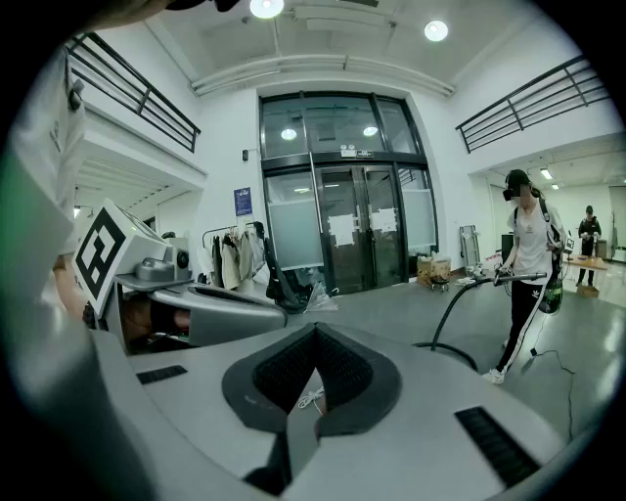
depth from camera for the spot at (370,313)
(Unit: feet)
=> 6.7 feet
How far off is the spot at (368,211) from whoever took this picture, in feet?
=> 9.0 feet
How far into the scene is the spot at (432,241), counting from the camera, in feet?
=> 9.4 feet
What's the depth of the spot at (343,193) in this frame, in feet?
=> 8.8 feet
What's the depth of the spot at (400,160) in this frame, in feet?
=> 8.6 feet
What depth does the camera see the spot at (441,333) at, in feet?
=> 4.1 feet
